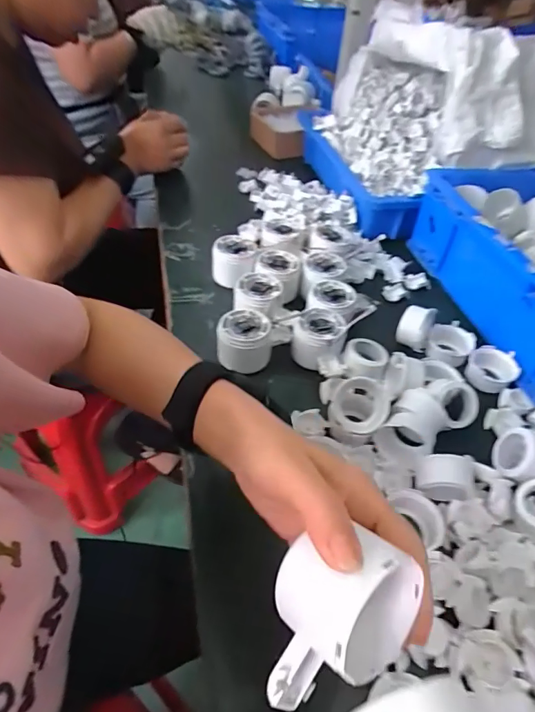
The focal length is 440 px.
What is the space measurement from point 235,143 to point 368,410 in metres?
1.01

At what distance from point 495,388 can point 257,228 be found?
418 mm

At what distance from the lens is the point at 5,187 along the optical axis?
580mm

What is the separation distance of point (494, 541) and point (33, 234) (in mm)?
658

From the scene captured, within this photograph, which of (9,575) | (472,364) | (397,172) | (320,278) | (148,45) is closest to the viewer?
(9,575)

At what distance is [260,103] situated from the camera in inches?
38.04

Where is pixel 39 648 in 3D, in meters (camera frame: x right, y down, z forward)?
(-0.129, 0.166, 0.247)

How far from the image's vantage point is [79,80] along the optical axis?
109.8 centimetres

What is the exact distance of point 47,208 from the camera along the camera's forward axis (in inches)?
24.19

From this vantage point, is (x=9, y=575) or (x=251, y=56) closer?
(x=9, y=575)

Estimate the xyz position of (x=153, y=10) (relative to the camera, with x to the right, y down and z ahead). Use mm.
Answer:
(-273, -831, 1112)

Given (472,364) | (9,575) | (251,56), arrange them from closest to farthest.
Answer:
(9,575) < (472,364) < (251,56)

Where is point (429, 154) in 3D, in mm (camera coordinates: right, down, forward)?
(258, -319, 705)

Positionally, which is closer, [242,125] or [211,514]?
[211,514]

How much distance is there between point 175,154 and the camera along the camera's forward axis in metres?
0.74

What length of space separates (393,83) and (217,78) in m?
0.61

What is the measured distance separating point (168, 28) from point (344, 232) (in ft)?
2.96

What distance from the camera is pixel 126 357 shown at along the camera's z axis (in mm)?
358

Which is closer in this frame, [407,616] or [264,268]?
[407,616]

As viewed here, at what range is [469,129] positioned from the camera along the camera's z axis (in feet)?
1.97

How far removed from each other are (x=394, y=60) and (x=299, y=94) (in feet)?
1.20

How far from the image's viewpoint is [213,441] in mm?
286

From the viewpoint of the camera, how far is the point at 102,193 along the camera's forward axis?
0.68 meters
